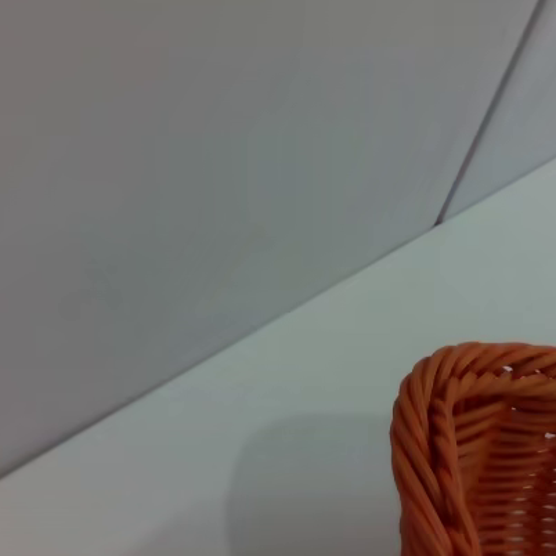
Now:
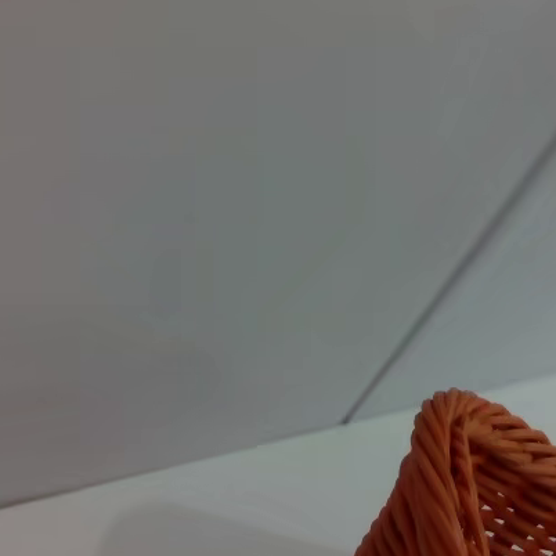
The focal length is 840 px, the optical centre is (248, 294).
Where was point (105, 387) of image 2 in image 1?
[153, 286]
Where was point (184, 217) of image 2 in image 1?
[165, 77]
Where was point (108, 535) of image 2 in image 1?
[212, 424]
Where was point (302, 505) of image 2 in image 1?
[415, 333]
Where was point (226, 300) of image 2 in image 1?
[258, 152]
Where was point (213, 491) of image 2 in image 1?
[314, 345]
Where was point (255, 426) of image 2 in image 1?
[342, 264]
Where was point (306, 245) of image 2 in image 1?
[336, 56]
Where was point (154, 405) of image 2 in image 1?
[217, 284]
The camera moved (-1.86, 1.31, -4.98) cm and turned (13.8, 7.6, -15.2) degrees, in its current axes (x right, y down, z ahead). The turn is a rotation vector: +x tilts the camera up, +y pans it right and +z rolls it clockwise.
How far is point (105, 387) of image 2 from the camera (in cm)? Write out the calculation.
Same point in image 1: (153, 286)
Lens distortion: small
Without the rotation = (153, 286) rotated by (-13.8, -7.6, 15.2) degrees = (13, 450)
Disparity in x = 13 - 105 = -92 px
Pixels from centre = 13 - 248 = -235 px
Depth = (focal length · move right - pixels from centre · move ahead) / disparity = (840 · (-1.86) - (-235) · (-4.98)) / (-92) = (-1562.4 - 1170.3) / (-92) = -2732.7 / (-92) = 29.7 cm
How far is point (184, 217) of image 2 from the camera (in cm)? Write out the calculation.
Same point in image 1: (165, 77)
Lens distortion: small
Without the rotation = (165, 77) rotated by (-13.8, -7.6, 15.2) degrees = (89, 252)
Disparity in x = 89 - 184 = -95 px
Pixels from centre = 89 - 248 = -159 px
Depth = (focal length · move right - pixels from centre · move ahead) / disparity = (840 · (-1.86) - (-159) · (-4.98)) / (-95) = (-1562.4 - 791.82) / (-95) = -2354.22 / (-95) = 24.8 cm
